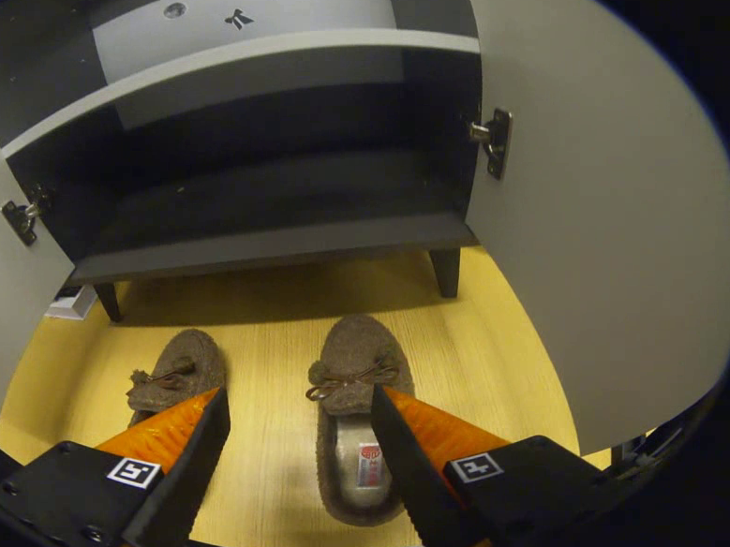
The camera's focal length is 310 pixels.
* **the spot at pixel (471, 276) depth (from camera):** 0.42m
* **viewer distance to the spot at pixel (444, 352):** 0.32m
* **range the spot at pixel (444, 352) to the spot at pixel (471, 276):** 0.15m
* **lens-to-spot at pixel (142, 140) distance:** 0.39m
* **line length the spot at pixel (142, 140) to the spot at pixel (305, 64):** 0.35m
* **lens-to-spot at pixel (305, 64) distance:** 0.39m
* **the spot at pixel (442, 333) distance from viewpoint:** 0.34m
